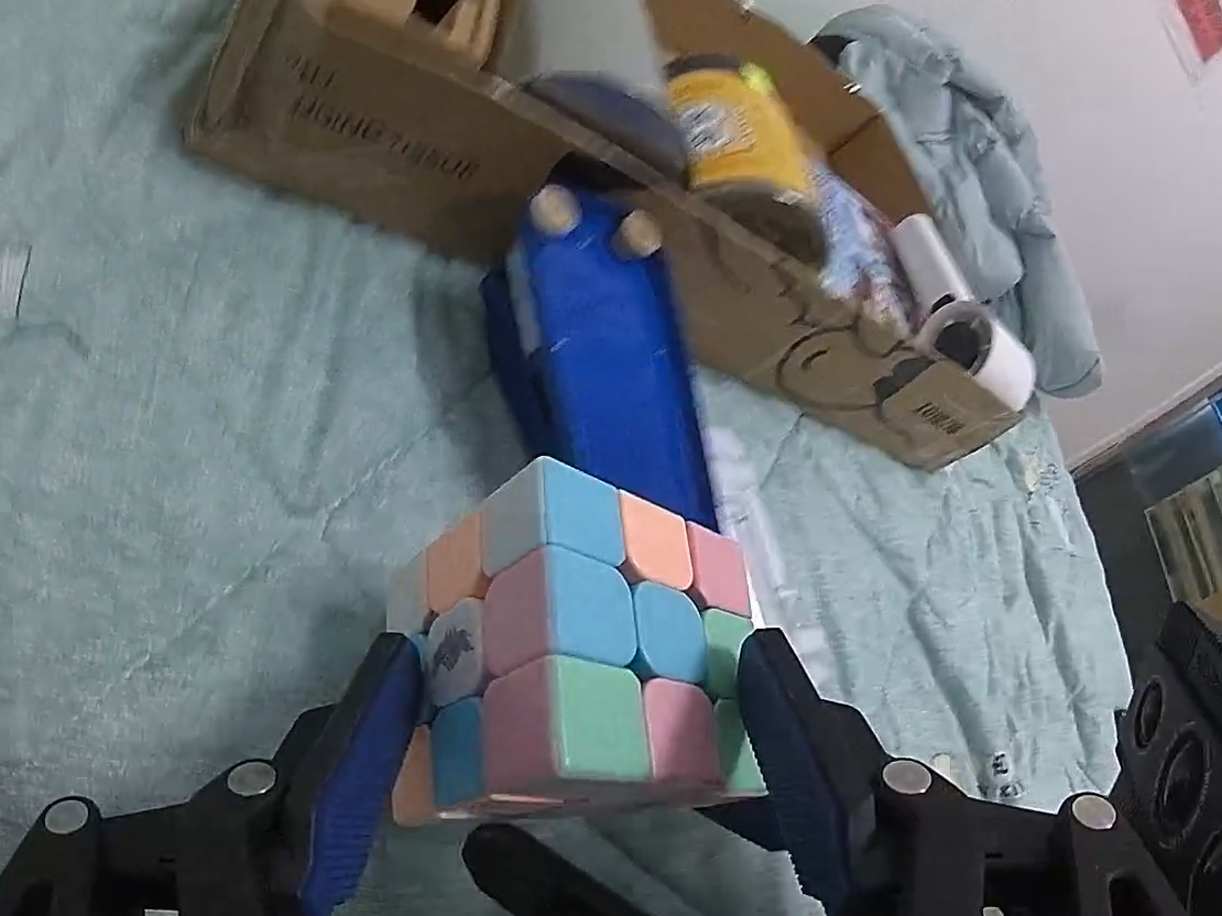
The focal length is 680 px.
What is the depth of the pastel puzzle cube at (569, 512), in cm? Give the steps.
Physical span ≈ 2.4 cm
Endpoints: (481, 520), (619, 509)
Apparent span = √((619 − 481)² + (520 − 509)²) = 138 px
Depth = focal length × physical span / apparent span = 680 × 2.4 / 138 = 11.8 cm
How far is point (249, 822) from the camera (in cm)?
6.6
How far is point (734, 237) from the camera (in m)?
0.247
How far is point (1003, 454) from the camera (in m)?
0.486
